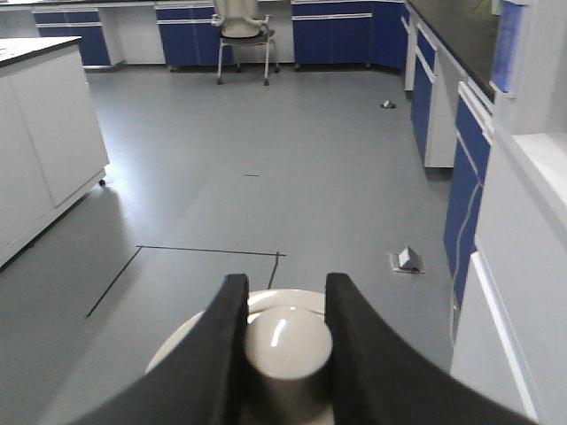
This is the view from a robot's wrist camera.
Q1. Which is closer to the camera if you compare the surface at [12, 276] and the surface at [414, 155]?
A1. Pretty sure it's the surface at [12, 276].

Q2. Which of the surface at [23, 254] or the surface at [469, 60] is the shorter distance from the camera?
A2. The closer one is the surface at [469, 60].

Q3. Estimate how far from the lens the surface at [163, 225] is.
A3. That's 205 centimetres.

Q4. I want to know how far the surface at [128, 270] is from the camera.
A4. Roughly 176 centimetres.

Q5. What distance is the surface at [46, 190] from the camera at?
A5. Its depth is about 200 centimetres.

